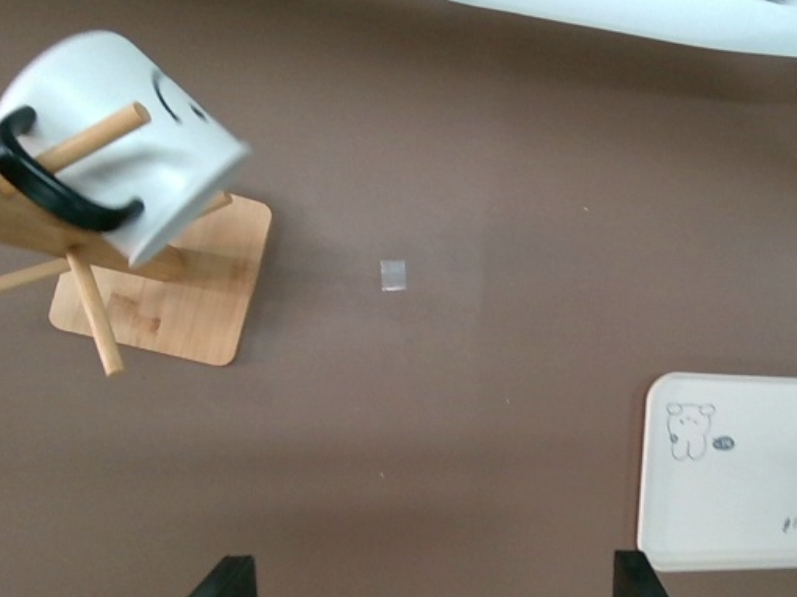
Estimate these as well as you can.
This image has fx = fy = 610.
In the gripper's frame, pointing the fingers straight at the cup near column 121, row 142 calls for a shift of 6 inches to the left and 6 inches up.
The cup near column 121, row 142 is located 10 inches from the end effector's fingertips.
